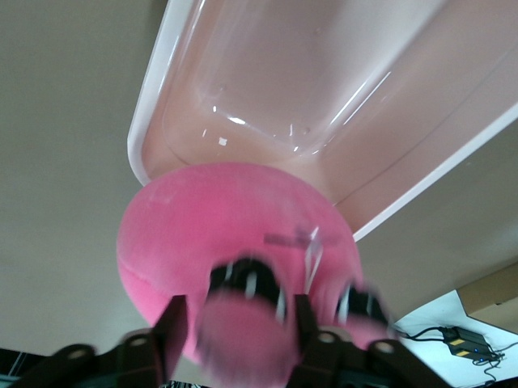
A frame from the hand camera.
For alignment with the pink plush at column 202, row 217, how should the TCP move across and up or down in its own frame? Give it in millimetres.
left 25, then up 41

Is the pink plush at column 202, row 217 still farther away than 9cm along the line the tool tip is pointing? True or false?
false

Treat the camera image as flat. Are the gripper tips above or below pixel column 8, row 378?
above

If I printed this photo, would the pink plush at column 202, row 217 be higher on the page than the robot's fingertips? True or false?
true

